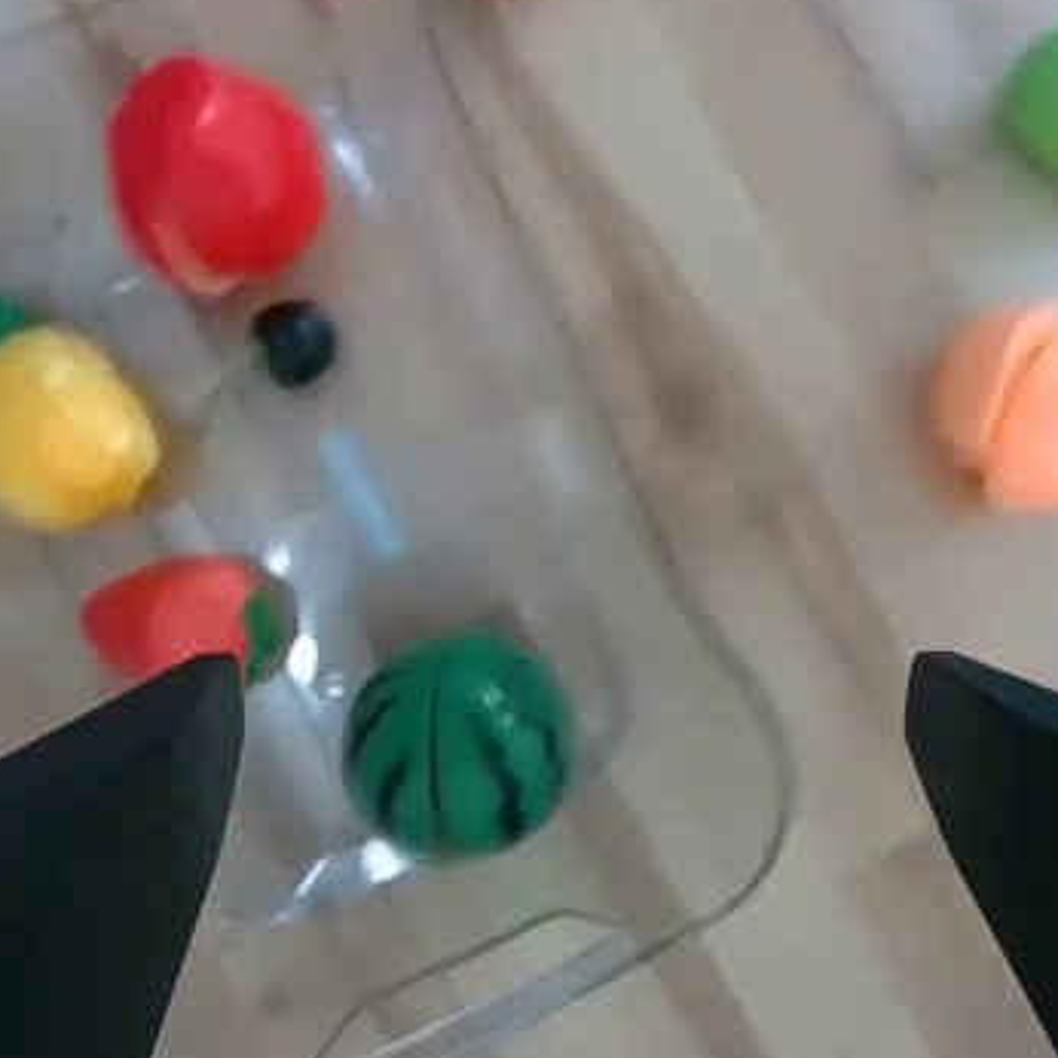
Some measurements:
[request] If the red strawberry at (175, 616) and the striped green ball were packed into a tray keeping their left-to-right order from the photo, which end would the red strawberry at (175, 616) go in, left or right?
[1] left
[2] right
[reply] [1] left
[request] In pixel coordinates where y counts downward from the top row, which of the red strawberry at (175, 616) or the peach fruit at (1032, 405) has the smaller y value?
[1] the peach fruit
[2] the red strawberry
[reply] [1] the peach fruit
[request] With y pointing up, when moving the mouse from the peach fruit at (1032, 405) to the striped green ball, is the vertical offset negative or positive?
[1] positive
[2] negative
[reply] [2] negative
[request] When the striped green ball is pulled away from the red strawberry at (175, 616), which side of the striped green ball goes first, right or left?
[1] right
[2] left
[reply] [1] right
